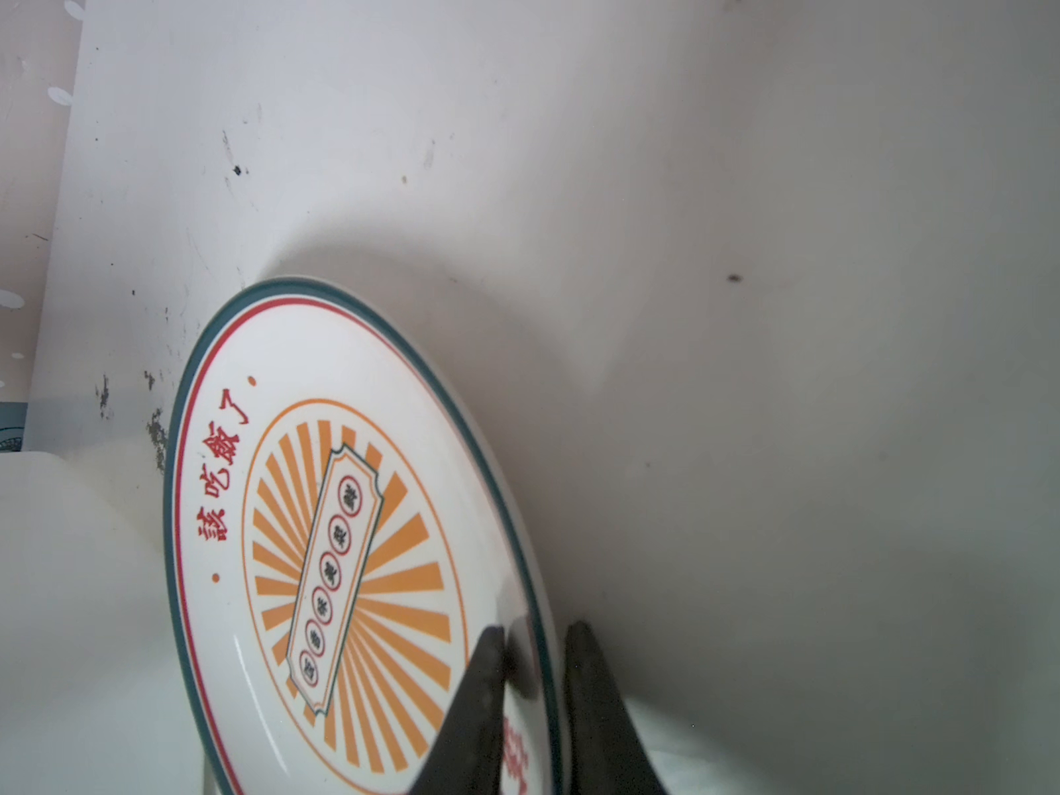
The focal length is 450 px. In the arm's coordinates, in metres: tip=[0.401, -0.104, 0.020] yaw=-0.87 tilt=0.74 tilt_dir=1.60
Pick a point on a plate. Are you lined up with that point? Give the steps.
Plate: at (348, 553)
Going straight down, the gripper lands at: (532, 645)
Offset right in the picture ≈ -0.063 m
Offset up in the picture ≈ 0.006 m
Picture right, in the arm's axes = (cos(yaw), sin(yaw)) = (cos(-0.87), sin(-0.87)) = (0.645, -0.764)
Picture up, in the arm's axes = (-sin(yaw), cos(yaw)) = (0.764, 0.645)
Move = offset right * picture right + offset up * picture up = -0.063 * (0.645, -0.764) + 0.006 * (0.764, 0.645) = (-0.036, 0.052) m
Target = tip + move = (0.401, -0.104) + (-0.036, 0.052) = (0.365, -0.052) m
Distance to move = sqrt((-0.036)^2 + 0.052^2) = 0.063 m
Lined up (within 0.02 m)? 0.063 >= 0.02, so no
